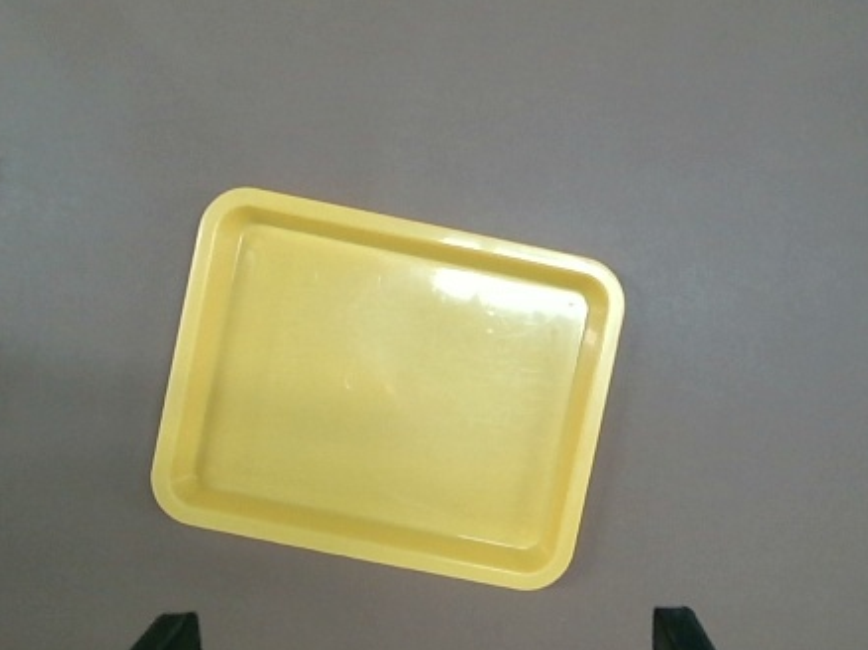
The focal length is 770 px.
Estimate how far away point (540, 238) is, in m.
0.615
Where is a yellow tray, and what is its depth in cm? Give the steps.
Position in the image: (387, 391)
Edge pixels: (177, 347), (597, 431)
Span in the image = sqrt((597 - 177)^2 + (431 - 347)^2) = 428 px
True span ≈ 32.9 cm
Distance = focal length * true span / span in the image = 770 * 32.9 / 428 = 59.2 cm
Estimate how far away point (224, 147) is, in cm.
60.9
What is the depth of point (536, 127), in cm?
61.3
